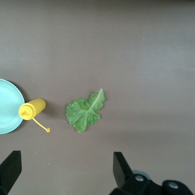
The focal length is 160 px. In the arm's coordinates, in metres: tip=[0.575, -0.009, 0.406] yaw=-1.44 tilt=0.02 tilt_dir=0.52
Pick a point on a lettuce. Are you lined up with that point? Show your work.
Lettuce: at (85, 111)
Going straight down, the gripper lands at: (75, 104)
Gap right in the image ≈ 0.035 m
Gap up in the image ≈ -0.026 m
Image right, in the arm's axes = (cos(yaw), sin(yaw)) = (cos(-1.44), sin(-1.44)) = (0.130, -0.991)
Image up, in the arm's axes = (-sin(yaw), cos(yaw)) = (0.991, 0.130)
Move = gap right × image right + gap up × image up = 0.035 × (0.130, -0.991) + (-0.026) × (0.991, 0.130) = (-0.021, -0.038) m
New position = tip + move = (0.575, -0.009) + (-0.021, -0.038) = (0.554, -0.047) m
Distance to move = √((-0.021)² + (-0.038)²) = 0.043 m
Lined up (within 0.02 m)? 0.043 ≥ 0.02, so no
